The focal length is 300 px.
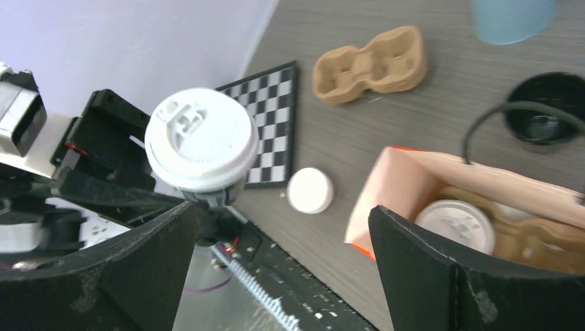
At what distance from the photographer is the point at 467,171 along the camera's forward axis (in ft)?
0.958

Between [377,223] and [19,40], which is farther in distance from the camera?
[19,40]

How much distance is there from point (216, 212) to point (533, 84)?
25.41 inches

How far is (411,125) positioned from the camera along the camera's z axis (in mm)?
552

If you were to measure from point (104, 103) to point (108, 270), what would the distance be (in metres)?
0.246

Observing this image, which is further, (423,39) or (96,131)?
(423,39)

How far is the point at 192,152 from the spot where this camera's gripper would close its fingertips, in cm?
10.3

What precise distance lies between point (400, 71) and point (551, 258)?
0.368 meters

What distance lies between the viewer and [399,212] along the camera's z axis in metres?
0.366

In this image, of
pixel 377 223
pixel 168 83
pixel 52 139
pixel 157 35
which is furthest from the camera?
pixel 168 83

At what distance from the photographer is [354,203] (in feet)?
1.935

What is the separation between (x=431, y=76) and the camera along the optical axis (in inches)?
21.54

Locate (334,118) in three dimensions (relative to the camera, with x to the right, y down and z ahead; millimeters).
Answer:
(100, -112, 657)

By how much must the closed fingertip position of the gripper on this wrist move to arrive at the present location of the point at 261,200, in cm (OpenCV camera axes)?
(-6.5, 5.9, 58.8)

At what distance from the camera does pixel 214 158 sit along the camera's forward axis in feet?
0.720

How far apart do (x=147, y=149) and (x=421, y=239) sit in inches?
7.84

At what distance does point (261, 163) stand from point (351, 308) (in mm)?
376

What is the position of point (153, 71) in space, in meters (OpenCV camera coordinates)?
(-0.354, -0.256, 0.775)

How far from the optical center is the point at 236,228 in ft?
2.442

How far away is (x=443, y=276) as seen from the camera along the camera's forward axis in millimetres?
78

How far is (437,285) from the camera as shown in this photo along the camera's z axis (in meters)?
0.081

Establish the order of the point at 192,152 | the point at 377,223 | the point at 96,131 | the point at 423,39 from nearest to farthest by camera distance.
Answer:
1. the point at 377,223
2. the point at 192,152
3. the point at 96,131
4. the point at 423,39

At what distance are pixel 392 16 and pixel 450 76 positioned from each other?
0.194 meters

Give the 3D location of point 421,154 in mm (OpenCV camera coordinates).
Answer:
(127, -14, 286)

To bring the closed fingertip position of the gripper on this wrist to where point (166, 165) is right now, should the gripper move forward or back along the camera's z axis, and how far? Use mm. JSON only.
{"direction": "forward", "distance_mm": 68}

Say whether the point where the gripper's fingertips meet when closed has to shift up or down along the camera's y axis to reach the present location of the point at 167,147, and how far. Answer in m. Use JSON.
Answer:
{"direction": "up", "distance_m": 0.034}

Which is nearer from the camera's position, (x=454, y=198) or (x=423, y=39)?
(x=454, y=198)
